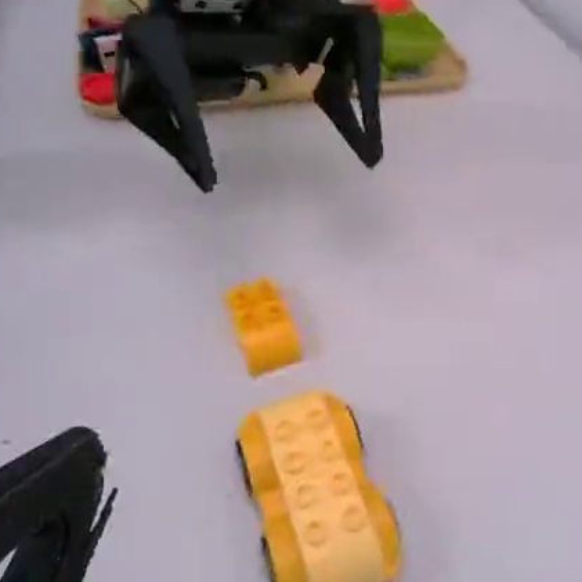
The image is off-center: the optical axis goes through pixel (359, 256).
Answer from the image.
1. Please determine the vector pointing from the gripper's fingertips to the dark wheel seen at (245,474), with components in centimetres along the camera axes (x right, y down, z forward).
(-5.6, 7.1, 16.7)
